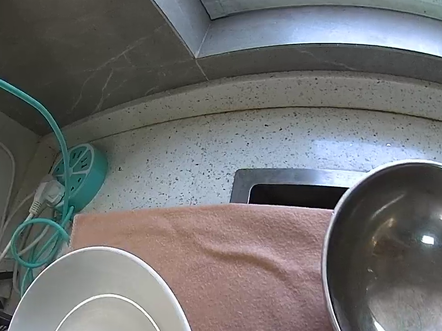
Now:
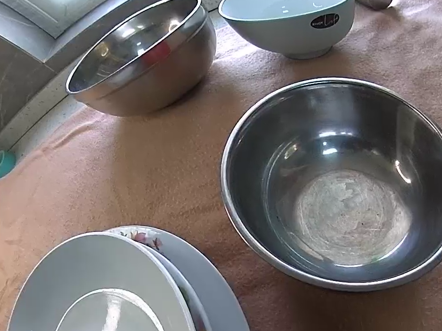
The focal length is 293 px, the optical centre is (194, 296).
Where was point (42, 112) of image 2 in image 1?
[162, 118]
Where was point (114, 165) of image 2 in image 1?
out of view
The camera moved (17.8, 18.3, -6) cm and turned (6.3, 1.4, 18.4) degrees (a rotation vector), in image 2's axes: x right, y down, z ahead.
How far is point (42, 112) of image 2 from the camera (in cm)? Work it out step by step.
In image 1: (162, 118)
Lens distortion: too large to triangulate
Estimated depth ≈ 43.5 cm
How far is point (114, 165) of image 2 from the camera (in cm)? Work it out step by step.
In image 1: out of view, so can't triangulate
Estimated depth ≈ 24.1 cm
